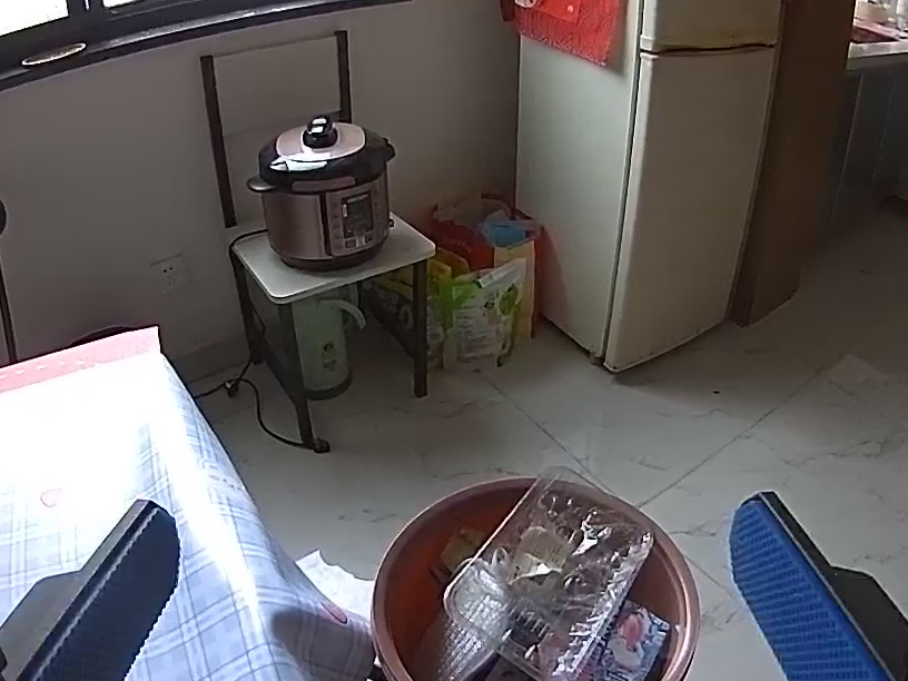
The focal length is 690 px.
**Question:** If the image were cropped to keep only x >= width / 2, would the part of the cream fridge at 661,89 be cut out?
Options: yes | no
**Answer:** no

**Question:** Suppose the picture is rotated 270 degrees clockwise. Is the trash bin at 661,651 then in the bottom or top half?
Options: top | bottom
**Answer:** top

